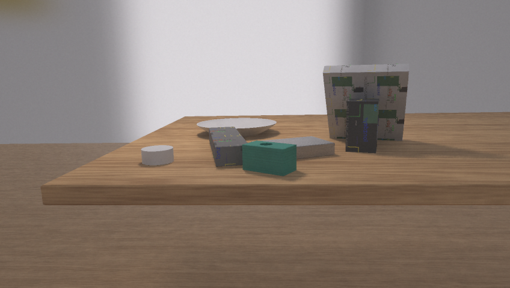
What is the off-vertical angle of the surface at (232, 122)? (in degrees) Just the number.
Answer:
56
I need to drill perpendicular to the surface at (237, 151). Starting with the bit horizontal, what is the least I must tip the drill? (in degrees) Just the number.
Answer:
0
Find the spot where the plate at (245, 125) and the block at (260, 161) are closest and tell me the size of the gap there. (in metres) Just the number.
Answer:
0.227
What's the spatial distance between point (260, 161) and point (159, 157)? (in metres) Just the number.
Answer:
0.180
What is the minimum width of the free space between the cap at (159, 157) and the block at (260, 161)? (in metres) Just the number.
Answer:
0.138
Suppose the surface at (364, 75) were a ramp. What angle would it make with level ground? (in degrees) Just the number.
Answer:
56
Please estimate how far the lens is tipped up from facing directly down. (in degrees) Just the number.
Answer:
79
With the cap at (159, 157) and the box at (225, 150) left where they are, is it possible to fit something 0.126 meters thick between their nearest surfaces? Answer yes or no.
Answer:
no
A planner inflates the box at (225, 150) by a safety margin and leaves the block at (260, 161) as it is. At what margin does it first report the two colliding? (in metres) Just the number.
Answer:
0.008
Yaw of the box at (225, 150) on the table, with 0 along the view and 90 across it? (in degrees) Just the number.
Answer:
9
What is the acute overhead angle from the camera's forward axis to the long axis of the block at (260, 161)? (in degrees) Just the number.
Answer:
55
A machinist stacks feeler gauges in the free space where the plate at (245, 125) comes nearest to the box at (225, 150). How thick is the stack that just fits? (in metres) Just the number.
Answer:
0.004
